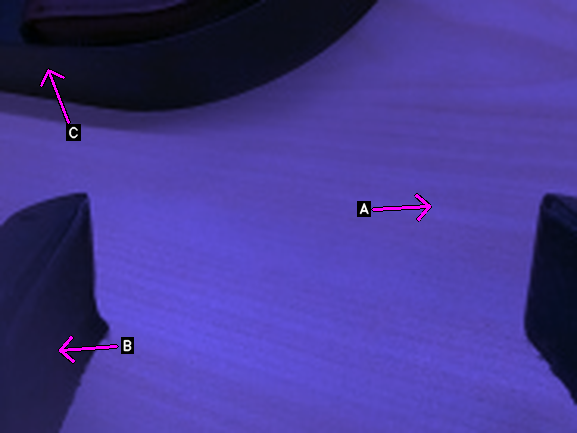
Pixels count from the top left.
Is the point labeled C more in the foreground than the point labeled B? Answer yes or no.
no
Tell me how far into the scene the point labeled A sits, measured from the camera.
approx. 17.1 cm
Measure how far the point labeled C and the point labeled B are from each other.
approx. 13.7 cm
